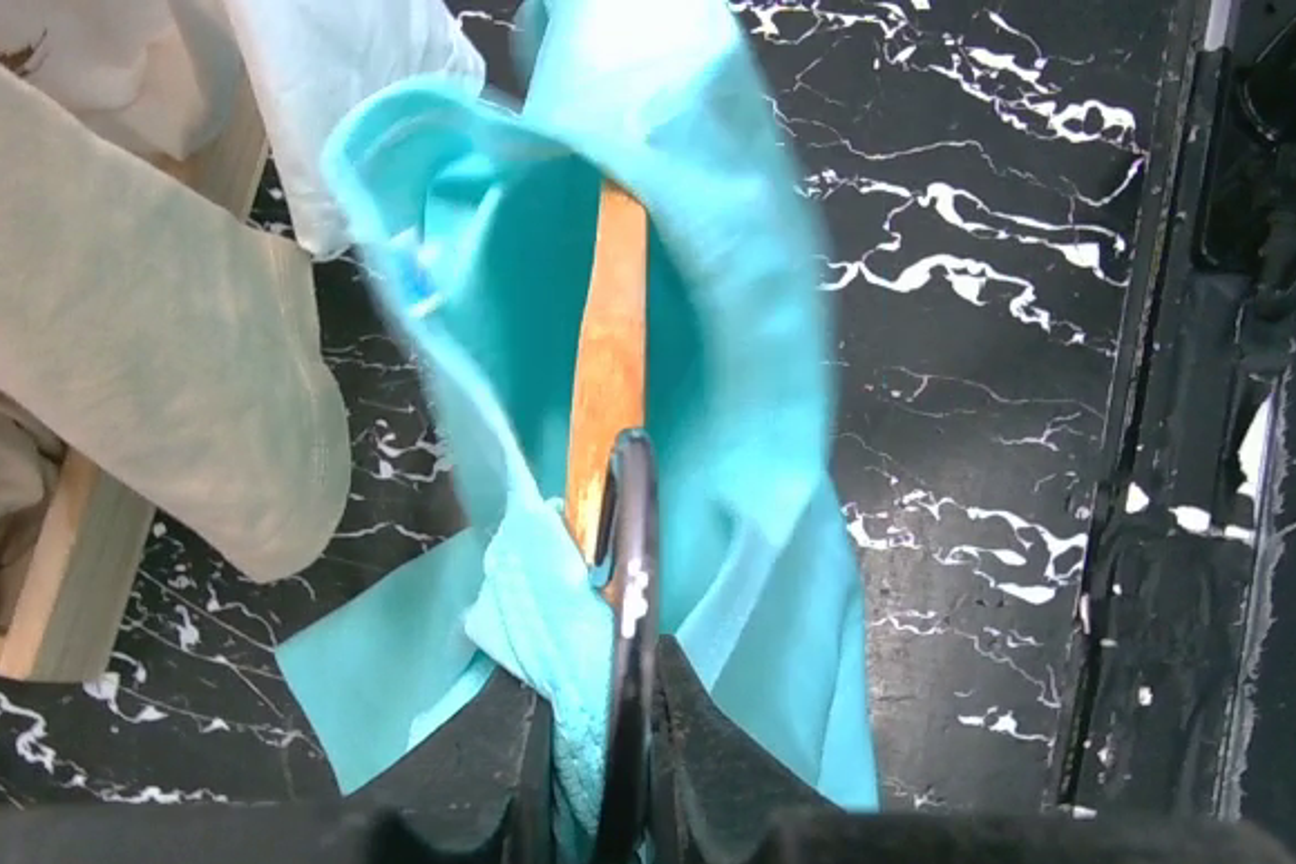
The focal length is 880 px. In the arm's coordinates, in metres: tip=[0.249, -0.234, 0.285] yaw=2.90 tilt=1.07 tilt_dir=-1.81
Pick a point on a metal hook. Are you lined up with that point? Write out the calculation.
Metal hook: pixel (624, 563)
Where the gripper would land, going straight down: (605, 652)
Error right in the picture ≈ 0.003 m
Error up in the picture ≈ 0.009 m
Picture right, in the arm's axes = (cos(yaw), sin(yaw)) = (cos(2.90), sin(2.90)) = (-0.971, 0.239)
Picture up, in the arm's axes = (-sin(yaw), cos(yaw)) = (-0.239, -0.971)
Move = error right * picture right + error up * picture up = 0.003 * (-0.971, 0.239) + 0.009 * (-0.239, -0.971) = (-0.005, -0.008) m
Goal = tip + move = (0.249, -0.234) + (-0.005, -0.008) = (0.244, -0.242) m
Distance to move = sqrt((-0.005)^2 + (-0.008)^2) = 0.009 m
Lined up (within 0.02 m)? 0.009 < 0.02, so yes
